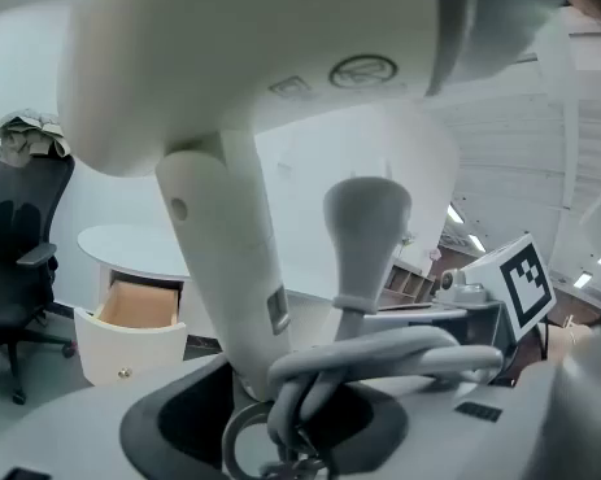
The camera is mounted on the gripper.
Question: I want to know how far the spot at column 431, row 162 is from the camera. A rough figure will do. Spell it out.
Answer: one hundred seventy-one centimetres

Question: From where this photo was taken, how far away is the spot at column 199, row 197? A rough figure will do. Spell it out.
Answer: six centimetres

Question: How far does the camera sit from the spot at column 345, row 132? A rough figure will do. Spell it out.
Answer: one hundred twenty-seven centimetres

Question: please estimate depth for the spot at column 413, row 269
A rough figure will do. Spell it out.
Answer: one hundred sixty-five centimetres

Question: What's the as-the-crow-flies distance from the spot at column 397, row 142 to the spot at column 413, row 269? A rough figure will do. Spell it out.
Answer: one hundred five centimetres

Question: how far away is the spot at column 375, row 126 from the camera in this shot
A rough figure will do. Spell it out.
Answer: one hundred thirty-six centimetres

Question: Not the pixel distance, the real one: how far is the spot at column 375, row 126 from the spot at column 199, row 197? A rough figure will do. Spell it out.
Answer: one hundred sixty-five centimetres

